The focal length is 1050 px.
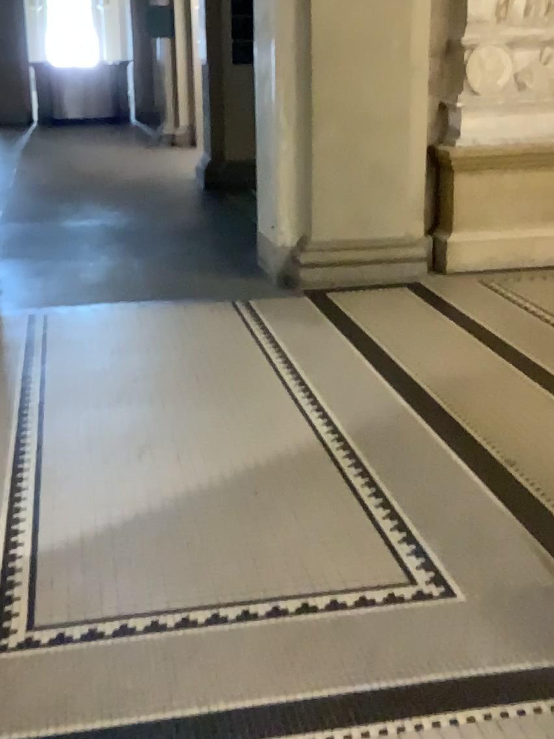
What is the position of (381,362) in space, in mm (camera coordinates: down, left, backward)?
(-32, -470, -4731)

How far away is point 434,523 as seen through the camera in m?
3.26

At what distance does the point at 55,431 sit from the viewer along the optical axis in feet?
13.2

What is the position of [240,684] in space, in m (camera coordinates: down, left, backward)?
(0.73, 0.09, -2.51)

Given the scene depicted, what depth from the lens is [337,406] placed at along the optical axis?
4.23 m

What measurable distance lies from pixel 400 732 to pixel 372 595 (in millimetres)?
560

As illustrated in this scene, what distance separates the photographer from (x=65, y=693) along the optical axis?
2.47m

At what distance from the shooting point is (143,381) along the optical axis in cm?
451

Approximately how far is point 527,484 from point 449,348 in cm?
147

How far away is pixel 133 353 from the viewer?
4.87 meters

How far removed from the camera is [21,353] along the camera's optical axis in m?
4.94

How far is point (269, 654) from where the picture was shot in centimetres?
262

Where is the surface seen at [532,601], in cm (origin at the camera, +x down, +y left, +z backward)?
(61, -67, -284)

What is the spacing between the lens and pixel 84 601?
9.36 ft
